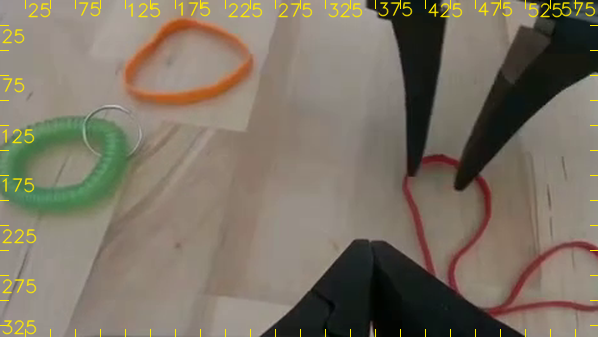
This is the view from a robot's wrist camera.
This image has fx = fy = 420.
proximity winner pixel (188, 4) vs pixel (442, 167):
Pixel (442, 167)
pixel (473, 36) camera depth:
24.3 cm
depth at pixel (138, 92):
21.4 cm
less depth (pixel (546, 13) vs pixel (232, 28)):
Pixel (546, 13)
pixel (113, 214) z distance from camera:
18.3 cm
